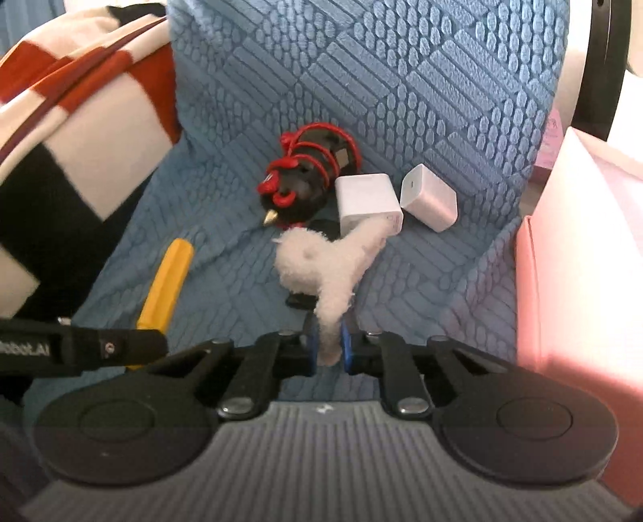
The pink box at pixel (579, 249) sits 11.5 cm from the camera.
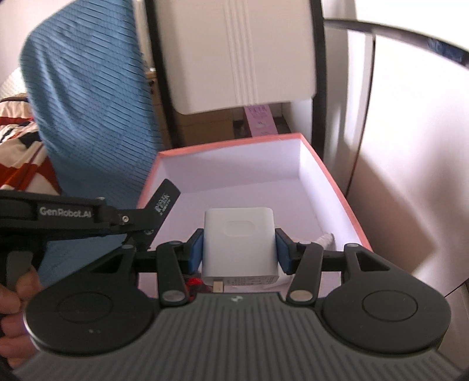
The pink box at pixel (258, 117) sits 116.2 cm from the camera.
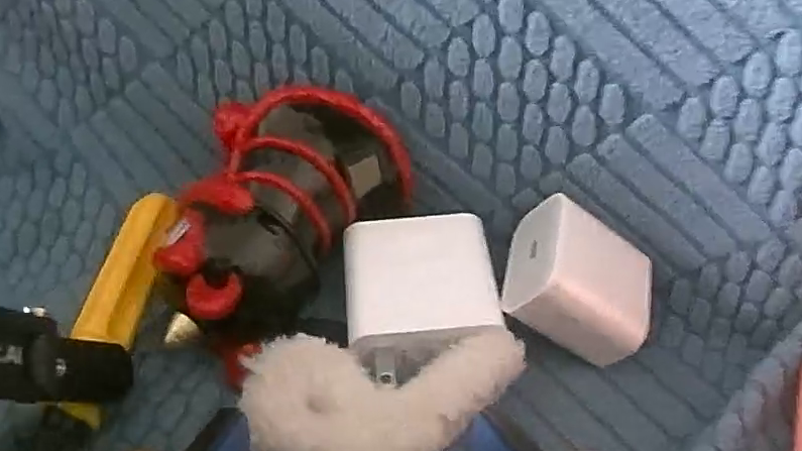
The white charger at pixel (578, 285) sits 21.6 cm from the camera.
